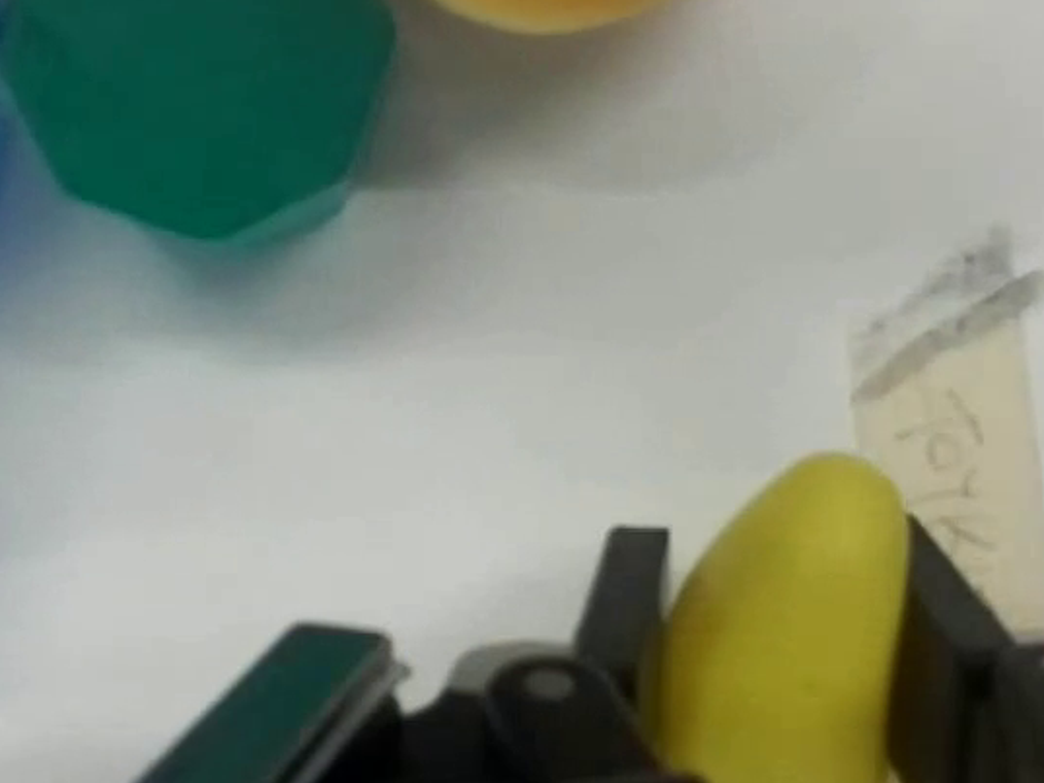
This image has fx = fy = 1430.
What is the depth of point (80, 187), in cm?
14.6
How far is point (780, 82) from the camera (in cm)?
18.9
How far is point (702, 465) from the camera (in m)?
0.194
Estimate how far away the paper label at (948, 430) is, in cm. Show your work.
Actual size ≈ 2.5 cm
Opposite edges: (855, 432), (1036, 429)
Size in pixels = √((1036 − 855)² + (432 − 429)²) = 181 px
Depth = focal length × actual size / size in pixels = 1430 × 2.5 / 181 = 19.8 cm
